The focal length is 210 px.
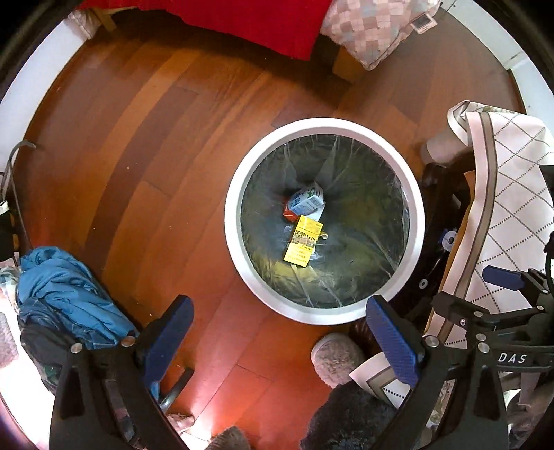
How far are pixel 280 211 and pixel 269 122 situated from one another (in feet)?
0.80

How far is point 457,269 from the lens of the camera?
25.1 cm

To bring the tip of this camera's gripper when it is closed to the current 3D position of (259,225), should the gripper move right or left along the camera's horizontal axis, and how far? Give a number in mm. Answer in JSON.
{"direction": "left", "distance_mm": 31}

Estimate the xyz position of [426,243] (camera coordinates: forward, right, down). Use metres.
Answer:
(0.438, 0.369, 0.022)

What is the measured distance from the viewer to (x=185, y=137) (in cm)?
47.7

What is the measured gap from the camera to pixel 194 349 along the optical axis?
1.594 ft

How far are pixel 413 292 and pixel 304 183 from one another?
1.279 ft

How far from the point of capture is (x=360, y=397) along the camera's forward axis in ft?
0.74

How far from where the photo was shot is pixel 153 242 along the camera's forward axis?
1.567ft

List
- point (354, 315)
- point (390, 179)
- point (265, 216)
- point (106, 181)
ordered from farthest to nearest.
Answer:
1. point (106, 181)
2. point (265, 216)
3. point (390, 179)
4. point (354, 315)

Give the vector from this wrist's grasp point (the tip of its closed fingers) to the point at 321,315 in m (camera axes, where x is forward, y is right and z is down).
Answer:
(0.095, 0.049, 0.057)

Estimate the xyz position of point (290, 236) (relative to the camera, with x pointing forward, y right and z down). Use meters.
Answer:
(0.456, 0.025, 0.003)

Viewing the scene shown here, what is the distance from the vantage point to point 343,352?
436 millimetres

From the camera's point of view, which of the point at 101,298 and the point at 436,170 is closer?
the point at 101,298

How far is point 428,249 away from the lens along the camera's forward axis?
1.437ft

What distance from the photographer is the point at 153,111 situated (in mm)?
469

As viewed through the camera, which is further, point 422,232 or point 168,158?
point 168,158

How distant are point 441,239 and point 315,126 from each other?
0.45 m

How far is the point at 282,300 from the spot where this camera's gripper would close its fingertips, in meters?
0.10

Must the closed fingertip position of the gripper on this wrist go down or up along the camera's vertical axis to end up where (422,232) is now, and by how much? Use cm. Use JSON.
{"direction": "up", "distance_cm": 3.7}

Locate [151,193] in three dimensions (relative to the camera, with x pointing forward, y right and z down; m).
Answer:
(0.475, -0.332, -0.107)

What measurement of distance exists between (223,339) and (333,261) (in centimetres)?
34.3

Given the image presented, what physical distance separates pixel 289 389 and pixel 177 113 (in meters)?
0.85

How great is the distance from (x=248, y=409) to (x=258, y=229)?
0.58m

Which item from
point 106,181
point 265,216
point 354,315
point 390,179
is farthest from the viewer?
point 106,181

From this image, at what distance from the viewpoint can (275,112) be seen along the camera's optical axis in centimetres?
48.5

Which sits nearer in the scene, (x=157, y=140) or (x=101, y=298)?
(x=101, y=298)
